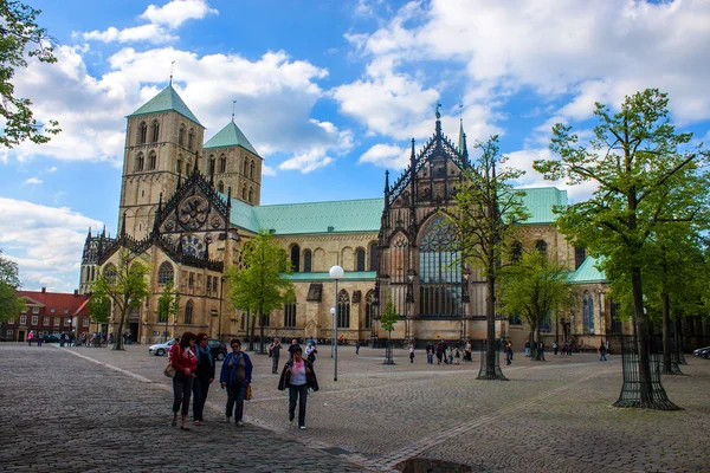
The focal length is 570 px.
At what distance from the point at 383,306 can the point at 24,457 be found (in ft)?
182

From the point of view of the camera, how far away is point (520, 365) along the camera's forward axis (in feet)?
128

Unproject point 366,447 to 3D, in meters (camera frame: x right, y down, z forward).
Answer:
(0.20, 3.80, 10.30)

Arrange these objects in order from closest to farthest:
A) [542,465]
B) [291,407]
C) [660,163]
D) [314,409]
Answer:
[542,465], [291,407], [314,409], [660,163]

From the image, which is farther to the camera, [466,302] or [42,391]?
[466,302]

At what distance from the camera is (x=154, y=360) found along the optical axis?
120 ft

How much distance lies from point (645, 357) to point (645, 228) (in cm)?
413

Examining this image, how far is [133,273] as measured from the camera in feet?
176

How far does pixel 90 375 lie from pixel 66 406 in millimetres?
10340

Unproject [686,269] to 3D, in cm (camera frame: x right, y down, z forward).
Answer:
(1561, 153, 2694)

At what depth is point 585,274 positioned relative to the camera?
63.1 meters

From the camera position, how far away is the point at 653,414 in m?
15.2

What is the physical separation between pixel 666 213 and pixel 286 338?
59.0m

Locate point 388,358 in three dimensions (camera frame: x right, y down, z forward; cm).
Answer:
(227, 824, 3853)

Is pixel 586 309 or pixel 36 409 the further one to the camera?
pixel 586 309

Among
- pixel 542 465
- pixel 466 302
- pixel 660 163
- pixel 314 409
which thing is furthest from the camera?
pixel 466 302

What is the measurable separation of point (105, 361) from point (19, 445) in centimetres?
2684

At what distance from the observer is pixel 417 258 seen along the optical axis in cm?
6375

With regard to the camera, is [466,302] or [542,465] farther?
[466,302]

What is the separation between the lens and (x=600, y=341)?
60344 mm

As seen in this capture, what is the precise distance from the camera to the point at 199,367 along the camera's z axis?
1205cm

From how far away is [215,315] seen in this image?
70.3 m

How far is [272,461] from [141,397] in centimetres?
915
